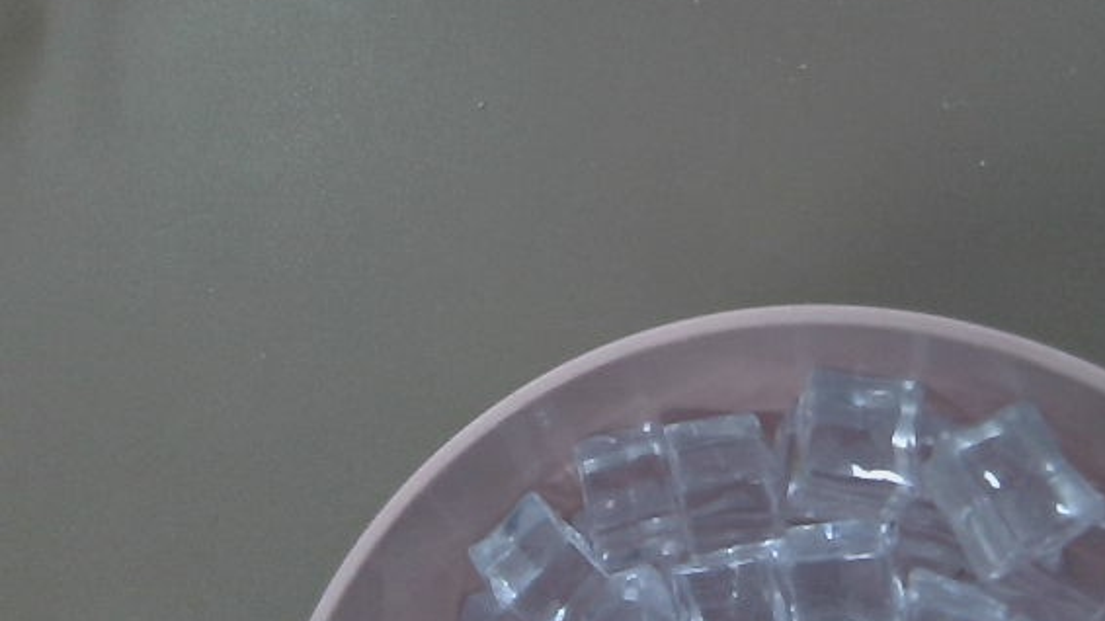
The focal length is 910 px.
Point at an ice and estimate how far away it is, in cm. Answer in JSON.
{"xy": [1012, 498], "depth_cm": 16.1}
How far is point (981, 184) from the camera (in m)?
0.252
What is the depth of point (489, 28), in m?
0.300
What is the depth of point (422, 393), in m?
0.277
